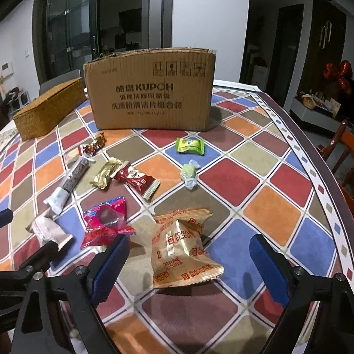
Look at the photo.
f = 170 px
The 3D distance between the green candy at (x=191, y=145) and the spot at pixel (x=208, y=260) comes to 0.180 m.
Seen from the camera, of the pale twist-wrapped sweet at (x=191, y=174) and the spot at pixel (x=190, y=322) the further one is the pale twist-wrapped sweet at (x=191, y=174).
Seen from the camera, the table at (x=277, y=188) lies at a depth of 0.210 m.
The spot at pixel (x=165, y=288) lies at roughly 0.130 m from the camera.
The green candy at (x=191, y=145) appears at a camera distance of 0.257 m.
Of the tan biscuit bag at (x=181, y=251) and the cardboard box at (x=151, y=93), the one nearer the lens is the tan biscuit bag.
The Euclidean distance from the pale twist-wrapped sweet at (x=191, y=174) to the cardboard box at (x=151, y=93) measures 0.157 m.
